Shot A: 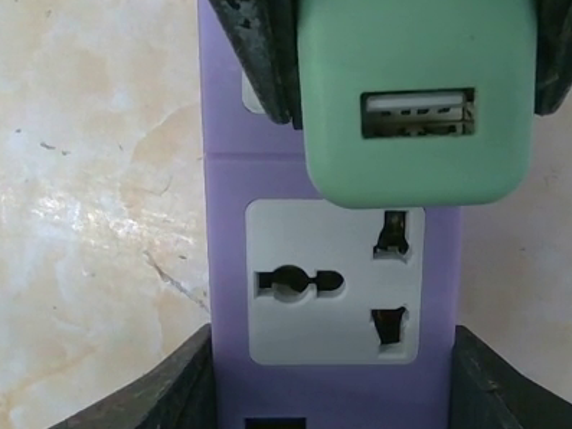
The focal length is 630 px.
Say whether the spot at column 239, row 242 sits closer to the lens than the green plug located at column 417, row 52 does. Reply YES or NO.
NO

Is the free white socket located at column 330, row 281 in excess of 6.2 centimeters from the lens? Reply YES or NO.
YES

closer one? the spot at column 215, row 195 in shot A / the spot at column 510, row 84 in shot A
the spot at column 510, row 84 in shot A

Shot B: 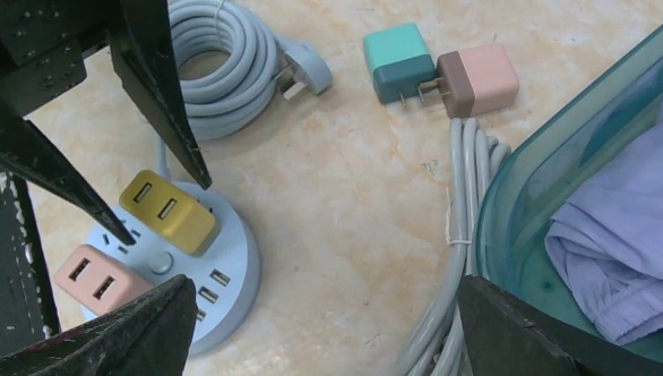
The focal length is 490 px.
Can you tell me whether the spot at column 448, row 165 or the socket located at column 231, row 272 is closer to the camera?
the socket located at column 231, row 272

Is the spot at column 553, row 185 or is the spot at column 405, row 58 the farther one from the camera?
the spot at column 405, row 58

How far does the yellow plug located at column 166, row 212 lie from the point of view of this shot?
around 25.9 centimeters

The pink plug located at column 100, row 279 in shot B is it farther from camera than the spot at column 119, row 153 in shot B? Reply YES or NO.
NO

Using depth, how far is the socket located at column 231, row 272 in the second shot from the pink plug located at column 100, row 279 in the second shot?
around 7.1 centimeters

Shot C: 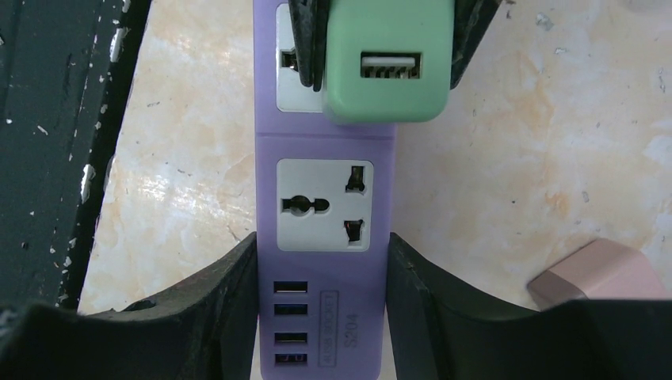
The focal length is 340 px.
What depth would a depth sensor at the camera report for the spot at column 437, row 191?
around 16.4 centimeters

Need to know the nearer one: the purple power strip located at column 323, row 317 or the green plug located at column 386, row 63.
the green plug

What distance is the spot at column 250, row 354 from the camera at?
around 11.6 centimeters

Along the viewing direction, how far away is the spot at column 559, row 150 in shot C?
around 16.3 centimeters

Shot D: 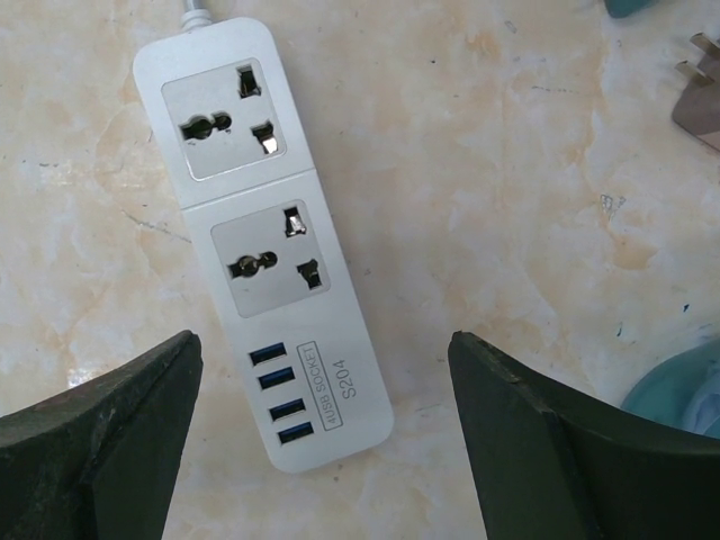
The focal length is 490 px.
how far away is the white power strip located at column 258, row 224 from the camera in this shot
around 16.7 centimeters

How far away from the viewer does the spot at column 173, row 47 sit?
around 15.7 centimeters

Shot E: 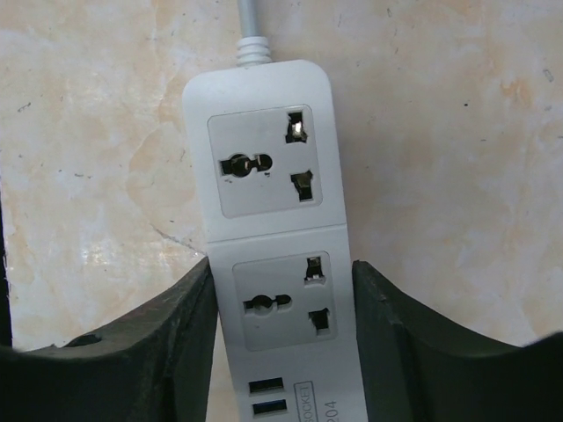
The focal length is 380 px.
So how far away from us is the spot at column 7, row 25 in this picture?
around 14.6 centimeters

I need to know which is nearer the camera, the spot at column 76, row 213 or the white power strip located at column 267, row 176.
the white power strip located at column 267, row 176

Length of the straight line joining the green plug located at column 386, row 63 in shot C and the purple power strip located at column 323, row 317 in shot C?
around 9.5 centimeters

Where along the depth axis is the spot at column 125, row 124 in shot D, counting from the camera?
around 18.5 centimeters

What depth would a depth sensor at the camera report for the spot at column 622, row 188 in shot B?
around 27.7 centimeters

